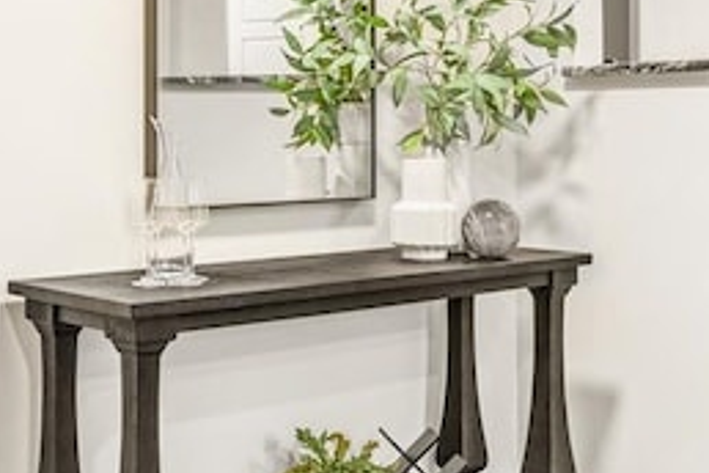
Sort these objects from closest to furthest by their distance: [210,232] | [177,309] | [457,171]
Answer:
[177,309] → [210,232] → [457,171]

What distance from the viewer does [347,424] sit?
10.7 ft

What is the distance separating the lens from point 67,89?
257 cm

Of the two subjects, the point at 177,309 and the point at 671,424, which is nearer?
the point at 177,309

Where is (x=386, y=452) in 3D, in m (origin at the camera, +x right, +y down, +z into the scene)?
(0.08, 0.57, 3.38)

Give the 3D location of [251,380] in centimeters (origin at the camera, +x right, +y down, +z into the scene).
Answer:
(-25, 35, 301)

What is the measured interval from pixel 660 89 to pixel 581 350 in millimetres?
770

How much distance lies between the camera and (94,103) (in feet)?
8.61

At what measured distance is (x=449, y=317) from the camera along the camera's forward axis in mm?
3417

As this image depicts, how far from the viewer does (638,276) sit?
138 inches

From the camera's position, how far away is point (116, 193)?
268 cm

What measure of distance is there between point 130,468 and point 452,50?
1425 mm

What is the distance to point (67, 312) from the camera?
2.36 m

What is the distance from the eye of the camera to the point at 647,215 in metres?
3.46

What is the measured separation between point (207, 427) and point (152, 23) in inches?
37.3

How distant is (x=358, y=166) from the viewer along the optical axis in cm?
323

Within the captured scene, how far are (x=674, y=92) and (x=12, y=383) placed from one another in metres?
1.89

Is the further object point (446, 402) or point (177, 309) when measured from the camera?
point (446, 402)

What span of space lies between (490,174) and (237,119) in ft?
3.18

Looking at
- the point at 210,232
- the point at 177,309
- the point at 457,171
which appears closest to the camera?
the point at 177,309

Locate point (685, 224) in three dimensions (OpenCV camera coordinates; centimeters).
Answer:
(86, -4, 340)

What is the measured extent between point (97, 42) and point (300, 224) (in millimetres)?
758

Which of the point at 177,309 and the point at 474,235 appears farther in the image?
the point at 474,235
